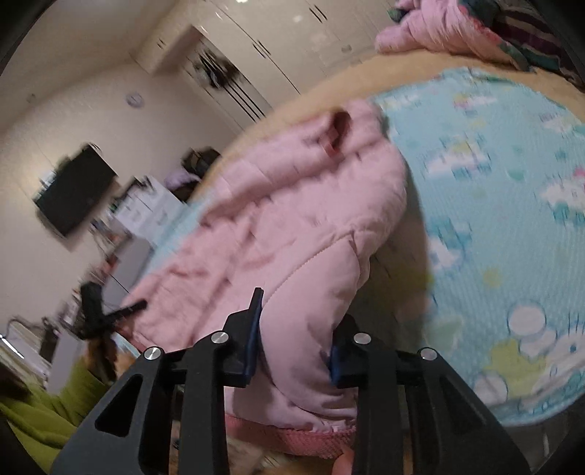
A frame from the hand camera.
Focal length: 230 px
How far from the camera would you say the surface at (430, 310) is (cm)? 14 cm
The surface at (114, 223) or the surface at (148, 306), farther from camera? The surface at (114, 223)
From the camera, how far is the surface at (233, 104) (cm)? 296 cm
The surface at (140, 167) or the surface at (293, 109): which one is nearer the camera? The surface at (293, 109)
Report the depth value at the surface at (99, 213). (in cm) 141 cm
